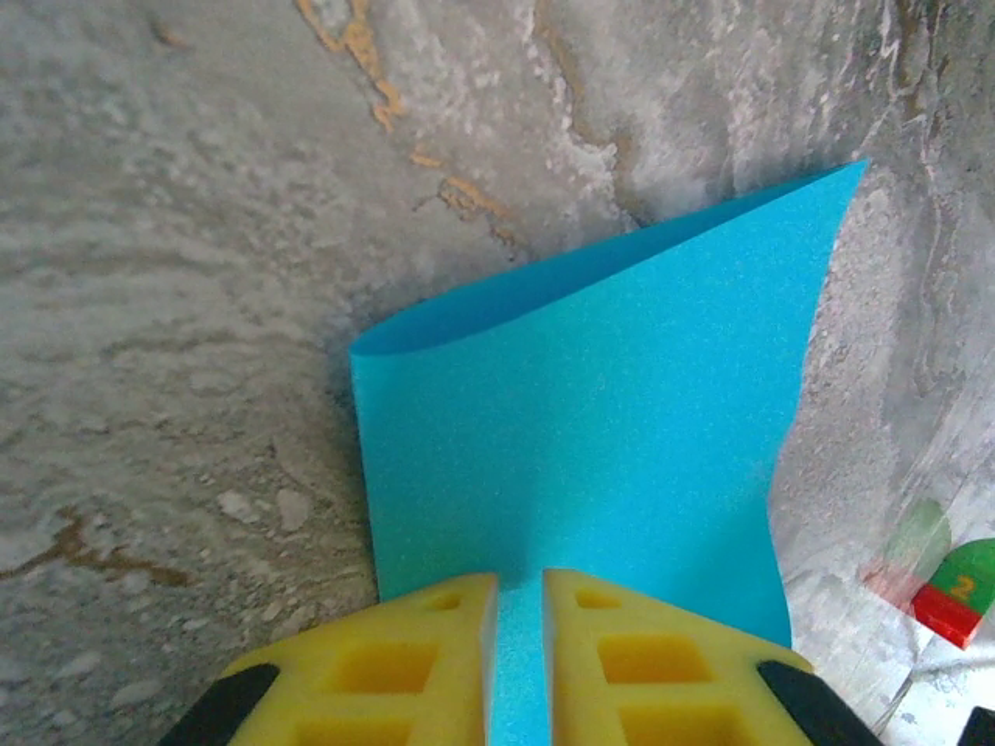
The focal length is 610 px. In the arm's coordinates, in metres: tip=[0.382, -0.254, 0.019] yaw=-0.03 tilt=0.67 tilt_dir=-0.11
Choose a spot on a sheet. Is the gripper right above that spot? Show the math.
Sheet: at (622, 404)
Going straight down, the gripper lands at: (506, 596)
Error right in the picture ~ 0.021 m
Error up in the picture ~ 0.028 m
Picture right, in the arm's axes = (cos(yaw), sin(yaw)) = (cos(-0.03), sin(-0.03)) = (1.000, -0.030)
Picture up, in the arm's axes = (-sin(yaw), cos(yaw)) = (0.030, 1.000)
Move = error right * picture right + error up * picture up = 0.021 * (1.000, -0.030) + 0.028 * (0.030, 1.000) = (0.022, 0.027) m
New position = tip + move = (0.382, -0.254) + (0.022, 0.027) = (0.404, -0.227) m
Distance to move = sqrt(0.022**2 + 0.027**2) = 0.035 m
Lined up (within 0.02 m)? 0.035 >= 0.02, so no
